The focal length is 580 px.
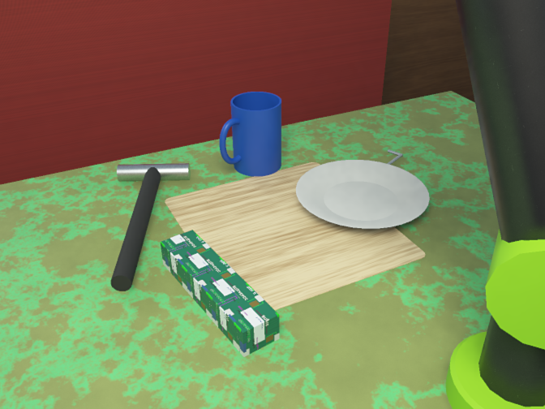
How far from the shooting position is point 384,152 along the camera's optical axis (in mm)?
991

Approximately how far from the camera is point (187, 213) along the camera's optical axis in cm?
83.2

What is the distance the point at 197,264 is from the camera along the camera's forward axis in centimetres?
67.6

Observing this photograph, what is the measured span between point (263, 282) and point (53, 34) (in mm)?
677

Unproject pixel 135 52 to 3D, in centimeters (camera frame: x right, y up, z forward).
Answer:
(-27.2, 30.3, 115.4)

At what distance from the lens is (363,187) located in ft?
2.89

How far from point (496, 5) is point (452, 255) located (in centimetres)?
44.2

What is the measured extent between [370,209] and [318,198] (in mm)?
77

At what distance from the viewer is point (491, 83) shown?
388 mm

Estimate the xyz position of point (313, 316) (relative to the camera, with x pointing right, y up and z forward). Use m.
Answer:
(0.046, -0.127, 0.653)

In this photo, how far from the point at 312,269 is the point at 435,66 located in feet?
5.75

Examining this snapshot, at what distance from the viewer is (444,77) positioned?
2303 millimetres

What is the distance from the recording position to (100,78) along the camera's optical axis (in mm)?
1149

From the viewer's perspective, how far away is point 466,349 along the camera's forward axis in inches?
22.18

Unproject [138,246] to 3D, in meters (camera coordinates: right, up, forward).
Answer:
(-0.170, -0.053, 0.734)

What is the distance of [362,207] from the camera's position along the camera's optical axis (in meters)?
0.84

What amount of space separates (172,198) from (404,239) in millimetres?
344
